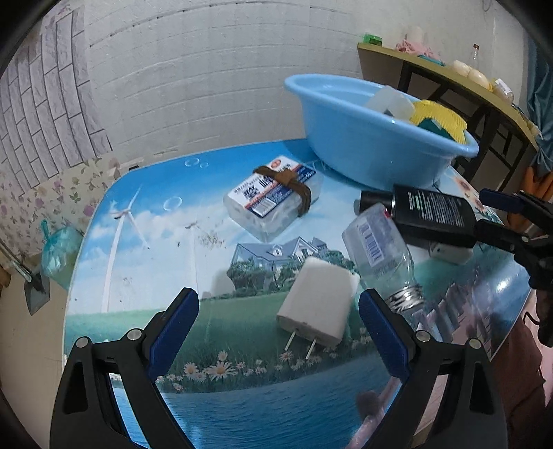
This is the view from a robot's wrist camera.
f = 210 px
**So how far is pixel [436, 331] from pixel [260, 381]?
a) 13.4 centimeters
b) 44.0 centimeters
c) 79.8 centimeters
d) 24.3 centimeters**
a)

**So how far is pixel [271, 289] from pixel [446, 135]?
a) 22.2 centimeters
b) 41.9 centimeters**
a)

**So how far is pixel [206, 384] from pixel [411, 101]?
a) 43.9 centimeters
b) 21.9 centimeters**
a)

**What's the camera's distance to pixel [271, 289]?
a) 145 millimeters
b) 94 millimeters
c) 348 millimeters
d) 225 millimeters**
a)

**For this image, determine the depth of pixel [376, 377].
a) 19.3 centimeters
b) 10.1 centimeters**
b)

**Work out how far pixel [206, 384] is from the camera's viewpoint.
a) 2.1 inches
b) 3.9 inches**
b)

